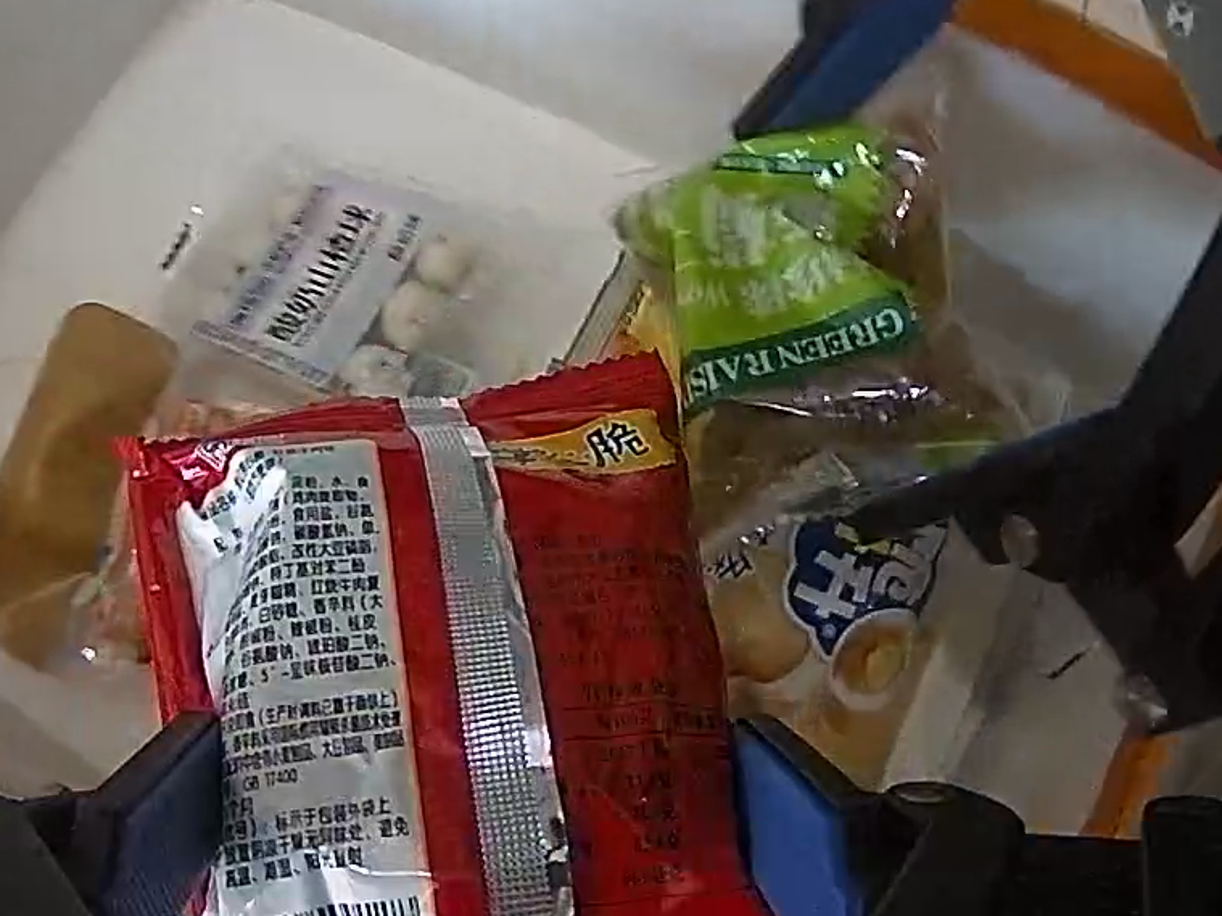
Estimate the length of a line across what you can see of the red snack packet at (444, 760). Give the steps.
Actual span ≈ 6.1 cm
Opposite edges: (227, 792), (723, 719)
Span in the image = √((723 − 227)² + (792 − 719)²) = 501 px
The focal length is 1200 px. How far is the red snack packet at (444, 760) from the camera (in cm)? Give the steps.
Distance from the camera = focal length × actual span ÷ span in the image = 1200 × 6.1 ÷ 501 = 14.6 cm
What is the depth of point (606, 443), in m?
0.17
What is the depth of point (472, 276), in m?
0.28
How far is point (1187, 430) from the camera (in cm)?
12.2
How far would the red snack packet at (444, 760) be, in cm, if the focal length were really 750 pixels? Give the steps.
Distance from the camera = focal length × actual span ÷ span in the image = 750 × 6.1 ÷ 501 = 9.1 cm
